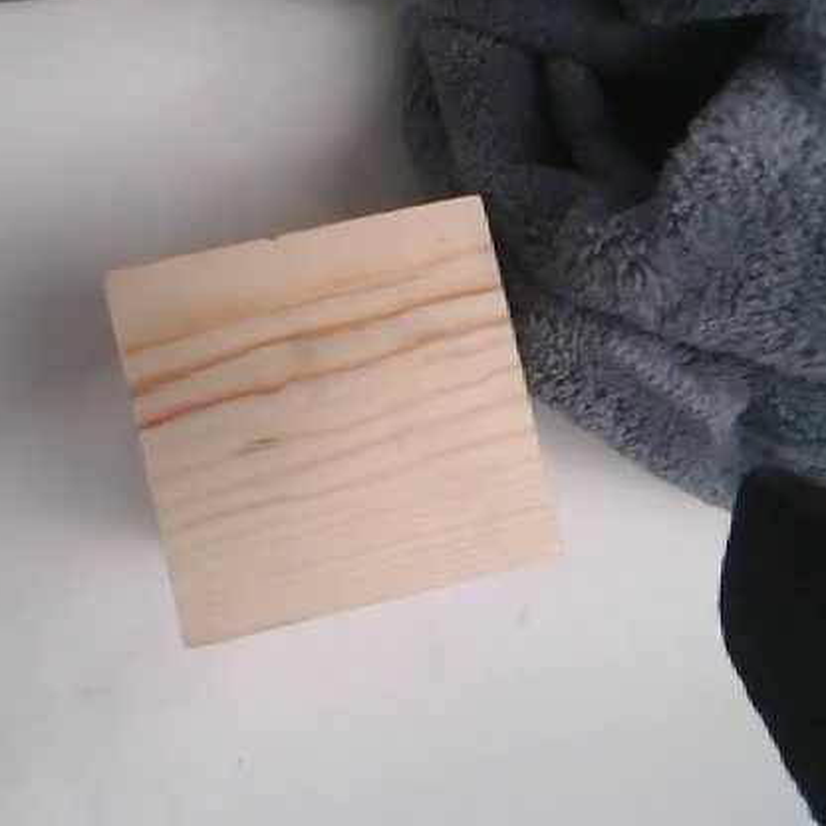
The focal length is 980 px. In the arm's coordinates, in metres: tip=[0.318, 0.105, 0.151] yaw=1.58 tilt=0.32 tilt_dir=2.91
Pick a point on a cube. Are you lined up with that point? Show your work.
Cube: pixel (330, 415)
Going straight down, the gripper lands at: (287, 464)
Offset right in the picture ≈ 0.008 m
Offset up in the picture ≈ 0.010 m
Picture right, in the arm's axes = (cos(yaw), sin(yaw)) = (cos(1.58), sin(1.58)) = (-0.009, 1.000)
Picture up, in the arm's axes = (-sin(yaw), cos(yaw)) = (-1.000, -0.009)
Move = offset right × picture right + offset up × picture up = 0.008 × (-0.009, 1.000) + 0.010 × (-1.000, -0.009) = (-0.010, 0.008) m
New position = tip + move = (0.318, 0.105) + (-0.010, 0.008) = (0.308, 0.113) m
Distance to move = √((-0.010)² + 0.008²) = 0.013 m
Lined up (within 0.02 m)? 0.013 < 0.02, so yes
